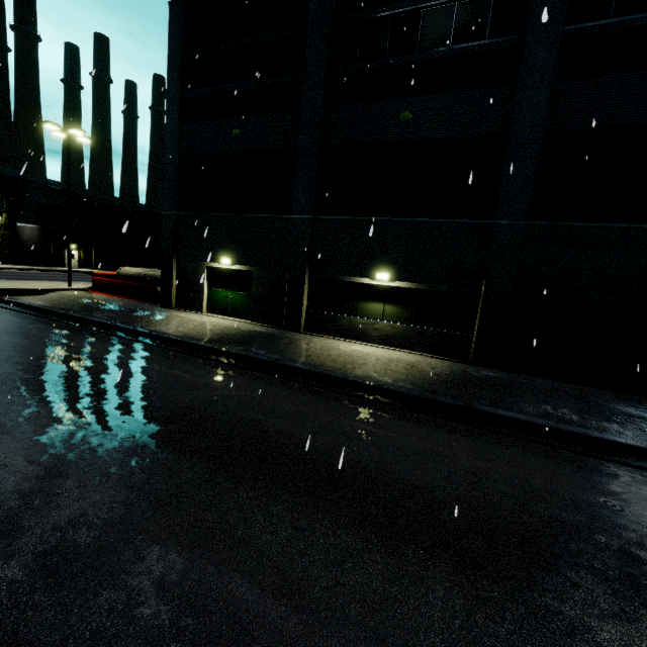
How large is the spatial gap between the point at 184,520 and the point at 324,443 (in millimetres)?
2467

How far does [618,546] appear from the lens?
3.82 m

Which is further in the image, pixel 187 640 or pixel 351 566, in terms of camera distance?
pixel 351 566

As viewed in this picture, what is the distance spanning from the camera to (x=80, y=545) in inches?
122

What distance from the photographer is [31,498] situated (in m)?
3.62

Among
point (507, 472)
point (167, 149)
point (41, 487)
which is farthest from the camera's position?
point (167, 149)

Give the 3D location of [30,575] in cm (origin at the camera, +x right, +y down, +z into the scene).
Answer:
(-251, 216, 277)

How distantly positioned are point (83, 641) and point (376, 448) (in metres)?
4.11

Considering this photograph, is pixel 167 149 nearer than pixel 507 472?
No

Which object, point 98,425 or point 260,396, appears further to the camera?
point 260,396

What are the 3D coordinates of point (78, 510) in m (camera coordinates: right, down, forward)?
(-2.67, 2.03, 3.53)

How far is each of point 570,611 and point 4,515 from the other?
5.63 m

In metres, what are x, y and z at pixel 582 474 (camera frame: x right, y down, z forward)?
(4.27, 2.49, 5.33)

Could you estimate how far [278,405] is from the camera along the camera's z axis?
22.3ft

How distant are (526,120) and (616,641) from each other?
12827 mm

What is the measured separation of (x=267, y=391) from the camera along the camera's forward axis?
752 cm

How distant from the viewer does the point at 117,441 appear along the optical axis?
16.1 feet

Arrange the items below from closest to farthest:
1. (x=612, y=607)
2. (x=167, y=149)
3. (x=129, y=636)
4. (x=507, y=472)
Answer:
(x=129, y=636) < (x=612, y=607) < (x=507, y=472) < (x=167, y=149)

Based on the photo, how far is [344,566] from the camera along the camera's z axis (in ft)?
10.4

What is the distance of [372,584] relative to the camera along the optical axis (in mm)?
3016

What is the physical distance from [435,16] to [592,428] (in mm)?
14281

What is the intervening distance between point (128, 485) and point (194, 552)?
1.42m

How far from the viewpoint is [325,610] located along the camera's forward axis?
2.74 m
